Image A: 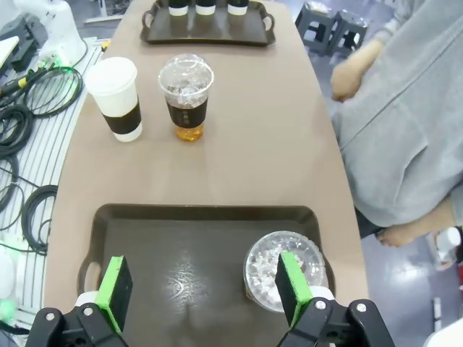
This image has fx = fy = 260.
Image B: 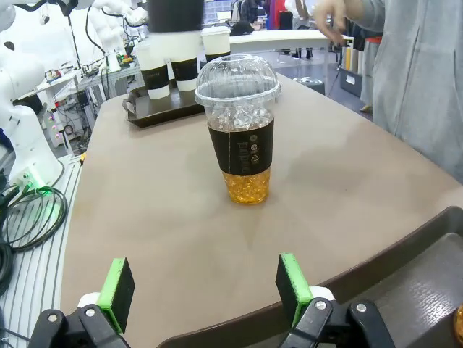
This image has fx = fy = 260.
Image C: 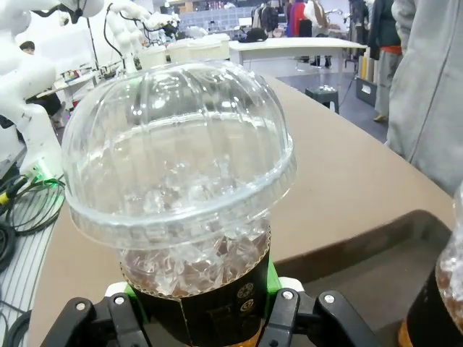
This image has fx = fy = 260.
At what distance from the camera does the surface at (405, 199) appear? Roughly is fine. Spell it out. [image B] twelve inches
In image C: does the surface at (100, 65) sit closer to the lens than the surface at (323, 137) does no
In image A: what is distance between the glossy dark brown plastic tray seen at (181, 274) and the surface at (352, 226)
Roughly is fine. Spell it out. thirteen inches
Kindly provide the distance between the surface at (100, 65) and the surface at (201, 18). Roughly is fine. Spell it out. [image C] one hundred fifty-six inches
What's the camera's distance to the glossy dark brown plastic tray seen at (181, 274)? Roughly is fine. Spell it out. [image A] sixteen inches
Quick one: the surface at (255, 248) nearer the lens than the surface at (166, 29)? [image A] yes
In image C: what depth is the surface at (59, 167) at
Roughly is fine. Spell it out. twenty-nine inches
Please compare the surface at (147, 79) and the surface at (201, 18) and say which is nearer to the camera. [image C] the surface at (147, 79)
